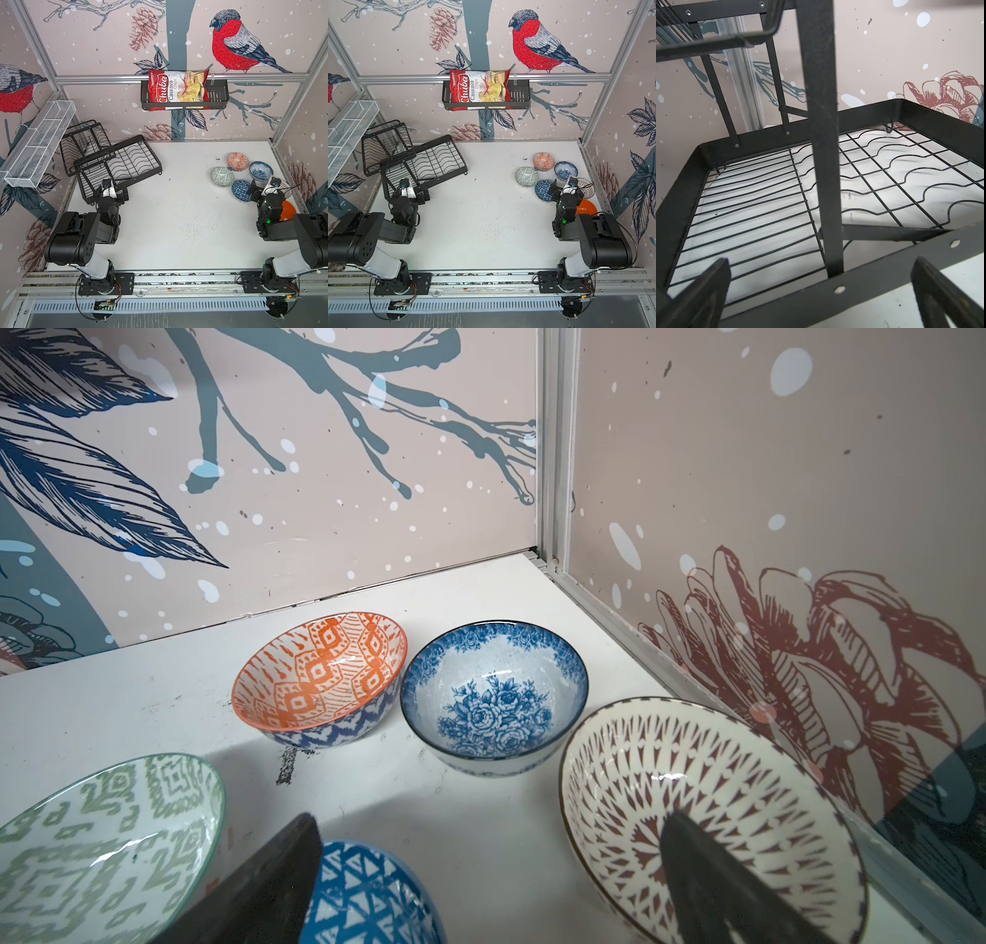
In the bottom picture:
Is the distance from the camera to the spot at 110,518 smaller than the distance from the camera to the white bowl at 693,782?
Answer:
No.
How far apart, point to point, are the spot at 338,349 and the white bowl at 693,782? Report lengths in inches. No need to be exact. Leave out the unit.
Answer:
19
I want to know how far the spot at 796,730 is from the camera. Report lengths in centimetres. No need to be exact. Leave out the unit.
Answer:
26
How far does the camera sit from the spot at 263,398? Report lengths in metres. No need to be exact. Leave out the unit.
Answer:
0.36
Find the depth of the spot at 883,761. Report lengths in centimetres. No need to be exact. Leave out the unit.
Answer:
22
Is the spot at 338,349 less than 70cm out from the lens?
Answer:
Yes.
